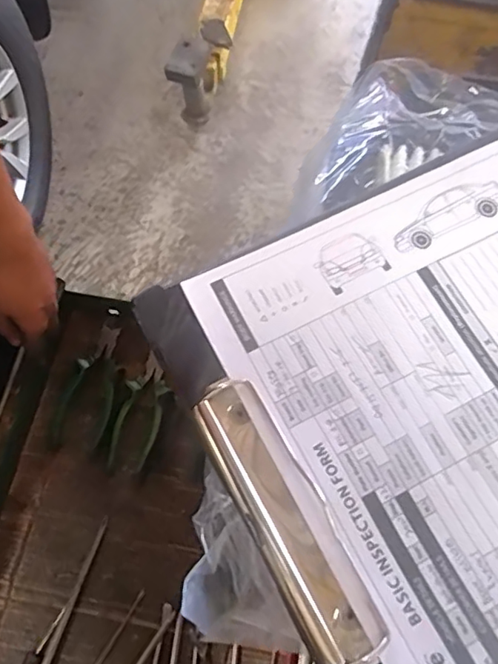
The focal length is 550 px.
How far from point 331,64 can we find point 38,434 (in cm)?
156.8

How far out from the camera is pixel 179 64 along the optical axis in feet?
4.786

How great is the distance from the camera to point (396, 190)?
26.8cm

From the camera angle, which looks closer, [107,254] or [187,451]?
[187,451]

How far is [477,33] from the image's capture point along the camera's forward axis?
518 mm

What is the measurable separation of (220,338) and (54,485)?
0.488 meters

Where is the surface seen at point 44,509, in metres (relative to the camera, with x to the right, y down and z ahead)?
(-0.234, 0.203, 0.624)

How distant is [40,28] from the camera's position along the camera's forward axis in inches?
55.81

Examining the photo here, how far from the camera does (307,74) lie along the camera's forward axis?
177.5 cm

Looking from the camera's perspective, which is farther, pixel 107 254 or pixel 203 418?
pixel 107 254

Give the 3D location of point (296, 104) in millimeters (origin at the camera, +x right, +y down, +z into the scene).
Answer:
(145, -704, 1733)

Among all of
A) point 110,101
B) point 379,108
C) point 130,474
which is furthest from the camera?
point 110,101

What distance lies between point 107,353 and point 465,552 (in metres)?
0.541

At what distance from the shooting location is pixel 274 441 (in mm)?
223

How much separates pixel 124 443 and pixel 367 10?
5.884ft

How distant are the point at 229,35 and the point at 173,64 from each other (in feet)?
1.132

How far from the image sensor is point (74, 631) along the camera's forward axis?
565mm

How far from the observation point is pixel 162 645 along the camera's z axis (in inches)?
22.18

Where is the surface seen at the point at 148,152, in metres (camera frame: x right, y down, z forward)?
(-0.302, -0.540, 1.677)

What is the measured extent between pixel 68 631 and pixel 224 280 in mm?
494

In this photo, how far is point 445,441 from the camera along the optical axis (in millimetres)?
225

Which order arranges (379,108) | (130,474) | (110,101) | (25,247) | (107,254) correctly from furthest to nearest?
(110,101)
(107,254)
(130,474)
(25,247)
(379,108)

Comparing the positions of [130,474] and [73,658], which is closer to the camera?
[73,658]
